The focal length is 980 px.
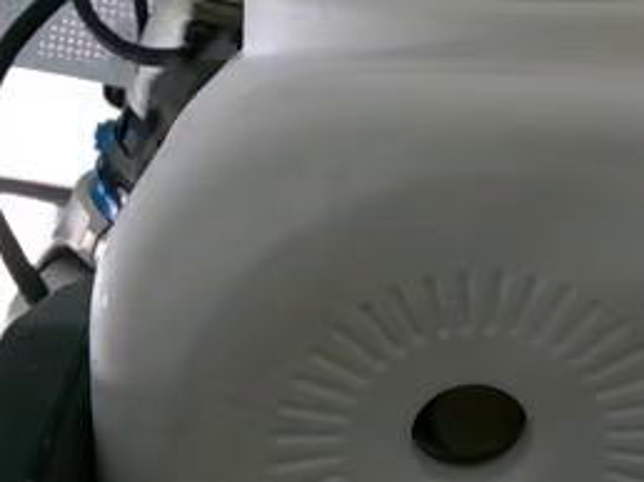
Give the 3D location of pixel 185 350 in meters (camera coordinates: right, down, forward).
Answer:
(-0.009, 0.007, 0.067)

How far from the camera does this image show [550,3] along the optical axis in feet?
0.21

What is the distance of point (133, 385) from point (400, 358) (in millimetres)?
18

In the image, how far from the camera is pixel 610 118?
6.3 centimetres

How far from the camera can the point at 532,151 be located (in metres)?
0.06

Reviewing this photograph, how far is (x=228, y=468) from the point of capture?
0.232 ft

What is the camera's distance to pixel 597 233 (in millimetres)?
64

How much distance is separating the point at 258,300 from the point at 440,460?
0.065ft

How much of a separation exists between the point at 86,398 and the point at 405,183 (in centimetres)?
3.0

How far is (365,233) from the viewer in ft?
0.21

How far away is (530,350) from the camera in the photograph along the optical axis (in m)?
0.07

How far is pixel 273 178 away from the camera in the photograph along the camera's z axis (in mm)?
64

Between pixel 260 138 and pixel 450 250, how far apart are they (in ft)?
0.05

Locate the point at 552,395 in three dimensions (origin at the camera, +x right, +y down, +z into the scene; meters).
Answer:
(0.016, 0.011, 0.069)

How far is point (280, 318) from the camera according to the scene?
6.6 cm

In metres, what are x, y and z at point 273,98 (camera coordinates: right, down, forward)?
(-0.003, -0.010, 0.066)
